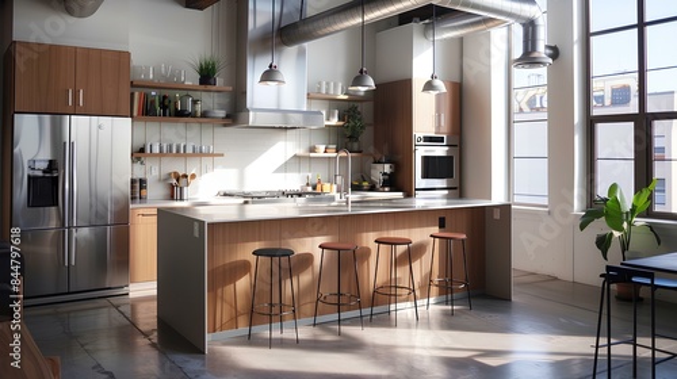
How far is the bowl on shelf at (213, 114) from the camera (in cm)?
712.5
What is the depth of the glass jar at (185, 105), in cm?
702.0
